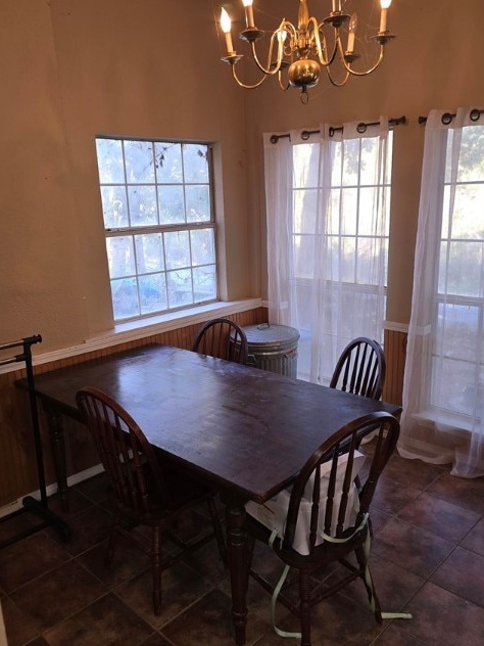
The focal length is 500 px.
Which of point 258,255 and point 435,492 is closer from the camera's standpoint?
point 435,492

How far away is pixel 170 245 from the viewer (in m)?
3.49

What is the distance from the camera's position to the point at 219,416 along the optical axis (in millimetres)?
2125

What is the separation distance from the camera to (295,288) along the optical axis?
3.72 metres

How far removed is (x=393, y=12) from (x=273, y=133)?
3.40 feet

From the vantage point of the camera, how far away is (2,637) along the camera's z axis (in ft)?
2.37

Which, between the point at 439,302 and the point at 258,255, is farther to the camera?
the point at 258,255

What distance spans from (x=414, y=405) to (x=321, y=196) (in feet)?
4.80

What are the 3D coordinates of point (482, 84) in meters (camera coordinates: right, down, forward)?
(1.25, -1.24, 2.62)

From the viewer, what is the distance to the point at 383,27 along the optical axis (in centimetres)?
165

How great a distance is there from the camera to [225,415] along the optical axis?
84.0 inches

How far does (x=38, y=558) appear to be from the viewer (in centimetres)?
234

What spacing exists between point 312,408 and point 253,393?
12.6 inches

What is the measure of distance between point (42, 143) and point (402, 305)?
2307mm

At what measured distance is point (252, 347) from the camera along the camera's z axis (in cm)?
327

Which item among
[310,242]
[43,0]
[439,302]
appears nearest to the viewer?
[43,0]

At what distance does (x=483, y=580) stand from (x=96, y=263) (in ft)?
8.36

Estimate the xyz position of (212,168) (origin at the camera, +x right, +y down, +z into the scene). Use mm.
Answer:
(-219, -1157, 3708)

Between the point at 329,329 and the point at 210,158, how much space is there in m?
1.53

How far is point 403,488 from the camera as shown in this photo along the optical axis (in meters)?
2.83

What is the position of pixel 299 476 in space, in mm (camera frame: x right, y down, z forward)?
(179, 480, 1567)

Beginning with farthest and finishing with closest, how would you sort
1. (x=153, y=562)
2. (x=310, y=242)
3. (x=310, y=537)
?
(x=310, y=242) → (x=153, y=562) → (x=310, y=537)

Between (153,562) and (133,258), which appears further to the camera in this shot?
(133,258)
